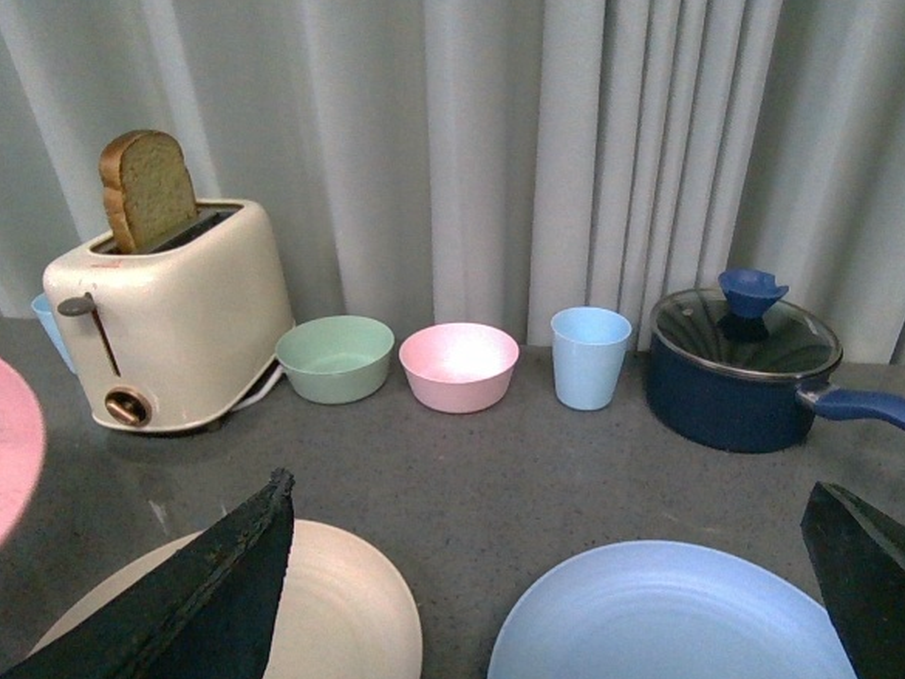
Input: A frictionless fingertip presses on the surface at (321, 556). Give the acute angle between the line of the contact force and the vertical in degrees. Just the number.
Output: 36
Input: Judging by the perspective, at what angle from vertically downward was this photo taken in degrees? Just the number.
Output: 61
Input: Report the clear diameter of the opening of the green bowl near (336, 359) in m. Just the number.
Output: 0.11
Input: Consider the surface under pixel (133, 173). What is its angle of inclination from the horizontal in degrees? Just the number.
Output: 89
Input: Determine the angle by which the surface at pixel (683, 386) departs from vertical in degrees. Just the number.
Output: 5
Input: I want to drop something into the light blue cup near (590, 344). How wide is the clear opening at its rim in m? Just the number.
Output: 0.07
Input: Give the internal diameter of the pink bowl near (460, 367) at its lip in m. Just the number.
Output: 0.10
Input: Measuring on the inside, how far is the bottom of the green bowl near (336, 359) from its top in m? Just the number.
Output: 0.04
